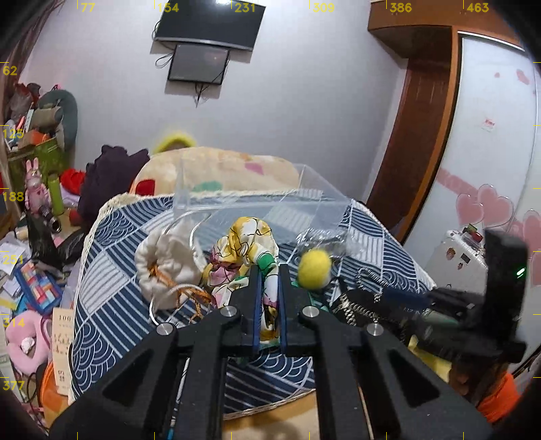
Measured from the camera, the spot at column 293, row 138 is 1741 millimetres away.
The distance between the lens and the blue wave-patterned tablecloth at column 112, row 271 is 202 millimetres.
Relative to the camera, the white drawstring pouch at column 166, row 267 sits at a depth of 180 millimetres.
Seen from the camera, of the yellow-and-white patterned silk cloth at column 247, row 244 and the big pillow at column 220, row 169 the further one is the big pillow.
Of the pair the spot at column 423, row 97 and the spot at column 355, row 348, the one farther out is the spot at column 423, row 97.
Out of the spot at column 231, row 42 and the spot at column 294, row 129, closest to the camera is the spot at column 231, row 42.
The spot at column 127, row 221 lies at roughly 286 millimetres from the camera.
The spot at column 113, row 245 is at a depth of 236 millimetres.
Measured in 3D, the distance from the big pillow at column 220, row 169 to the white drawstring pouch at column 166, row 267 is 242 millimetres.
